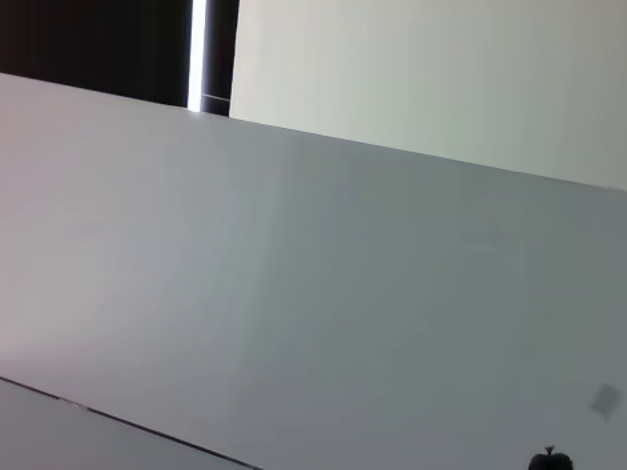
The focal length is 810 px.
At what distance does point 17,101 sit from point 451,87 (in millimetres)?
666

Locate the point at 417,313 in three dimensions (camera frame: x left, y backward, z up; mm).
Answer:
(-103, -797, -78)

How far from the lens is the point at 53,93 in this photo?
0.961 m

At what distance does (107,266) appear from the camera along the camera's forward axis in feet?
3.141

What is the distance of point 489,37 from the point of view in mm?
1270

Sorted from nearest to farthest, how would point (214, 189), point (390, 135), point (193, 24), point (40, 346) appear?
point (214, 189) < point (40, 346) < point (390, 135) < point (193, 24)

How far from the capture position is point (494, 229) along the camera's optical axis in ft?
2.487

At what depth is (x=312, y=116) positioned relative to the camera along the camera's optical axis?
4.745ft

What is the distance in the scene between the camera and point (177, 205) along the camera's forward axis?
2.971ft

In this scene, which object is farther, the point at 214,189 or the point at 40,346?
the point at 40,346

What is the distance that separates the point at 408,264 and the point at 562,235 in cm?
15.0

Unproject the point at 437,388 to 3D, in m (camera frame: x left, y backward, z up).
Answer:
(-0.122, -0.795, -0.152)

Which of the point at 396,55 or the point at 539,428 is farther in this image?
the point at 396,55

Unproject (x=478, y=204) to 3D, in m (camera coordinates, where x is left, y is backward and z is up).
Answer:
(-0.156, -0.762, 0.029)

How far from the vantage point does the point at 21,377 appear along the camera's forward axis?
40.77 inches

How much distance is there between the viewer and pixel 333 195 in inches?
32.47

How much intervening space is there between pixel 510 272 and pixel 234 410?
0.348m

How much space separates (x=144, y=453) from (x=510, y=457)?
0.403 m

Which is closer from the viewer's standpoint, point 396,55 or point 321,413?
point 321,413

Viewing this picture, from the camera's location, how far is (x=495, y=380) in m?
0.769

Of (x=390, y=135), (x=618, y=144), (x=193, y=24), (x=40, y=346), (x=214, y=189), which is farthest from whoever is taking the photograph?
(x=193, y=24)

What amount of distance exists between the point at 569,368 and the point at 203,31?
1247 mm

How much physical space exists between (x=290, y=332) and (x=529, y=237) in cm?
27.1
